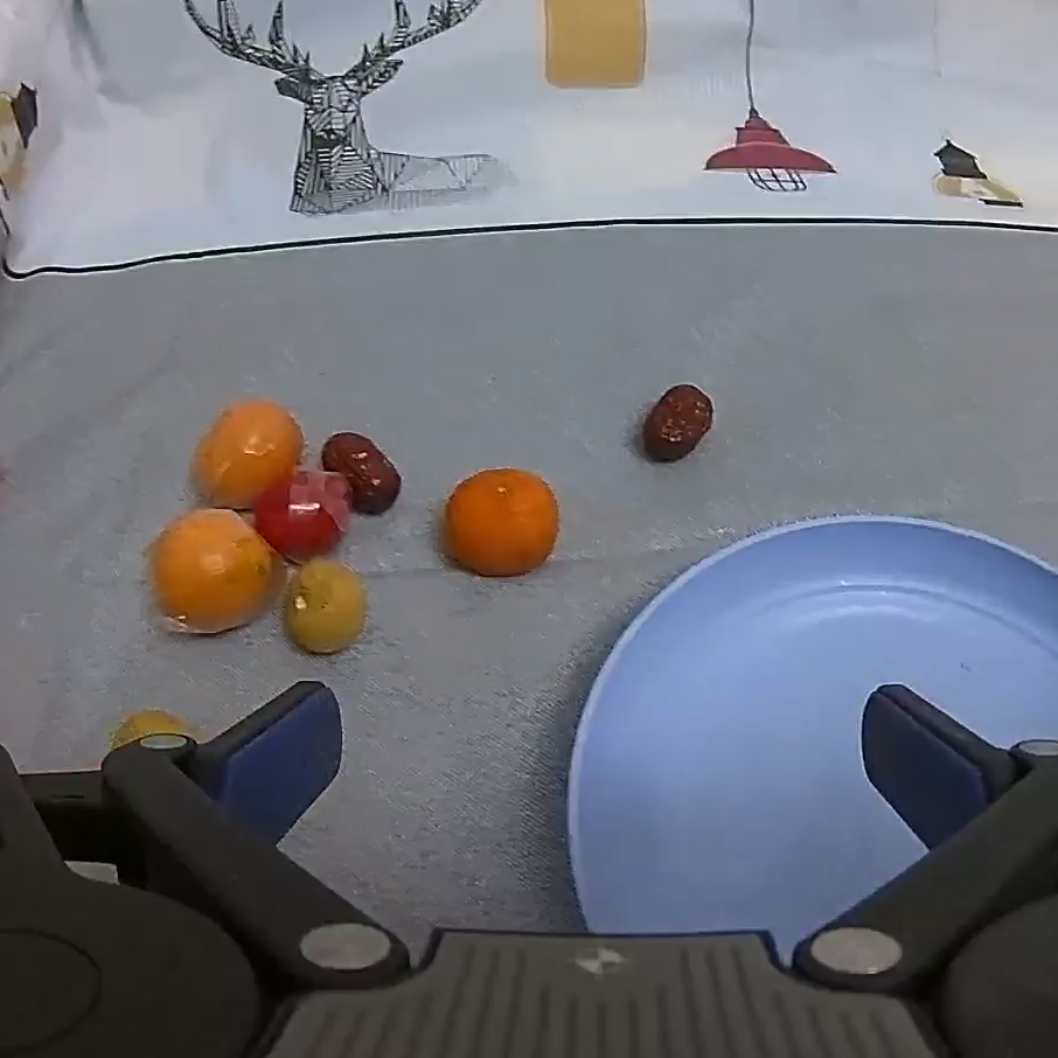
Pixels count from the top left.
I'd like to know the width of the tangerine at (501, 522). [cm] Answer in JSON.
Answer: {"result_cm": 4.0}
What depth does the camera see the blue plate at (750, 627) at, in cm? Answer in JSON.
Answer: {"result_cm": 27.1}
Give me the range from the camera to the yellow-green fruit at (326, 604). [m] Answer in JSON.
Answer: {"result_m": 0.255}
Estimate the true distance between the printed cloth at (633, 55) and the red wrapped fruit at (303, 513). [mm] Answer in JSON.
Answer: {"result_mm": 366}
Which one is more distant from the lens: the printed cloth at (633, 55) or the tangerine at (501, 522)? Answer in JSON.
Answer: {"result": "printed cloth"}
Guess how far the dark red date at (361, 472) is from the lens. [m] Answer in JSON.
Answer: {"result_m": 0.298}
